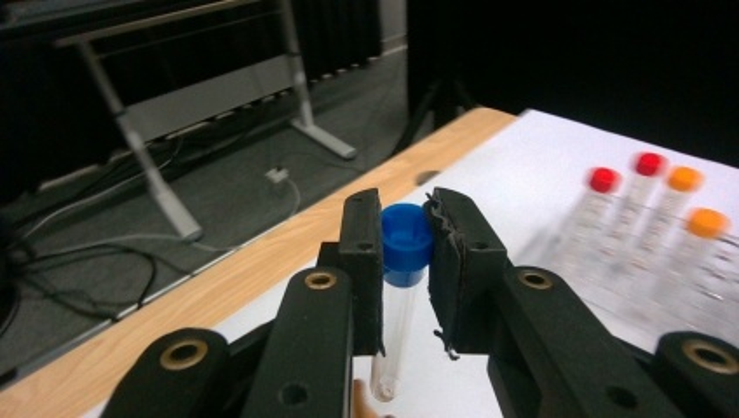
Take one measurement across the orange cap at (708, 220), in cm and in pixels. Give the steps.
Actual span ~ 2.0 cm
Edge pixels: (700, 237), (714, 210)
Apparent span = sqrt((714 - 700)**2 + (237 - 210)**2) = 30 px
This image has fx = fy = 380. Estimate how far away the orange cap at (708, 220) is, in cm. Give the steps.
Distance = focal length * actual span / apparent span = 380 * 2.0 / 30 = 25.3 cm
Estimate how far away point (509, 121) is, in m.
0.658
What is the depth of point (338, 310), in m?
0.062
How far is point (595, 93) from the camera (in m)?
1.041
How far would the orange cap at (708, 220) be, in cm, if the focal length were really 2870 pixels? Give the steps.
Distance = focal length * actual span / apparent span = 2870 * 2.0 / 30 = 191.3 cm
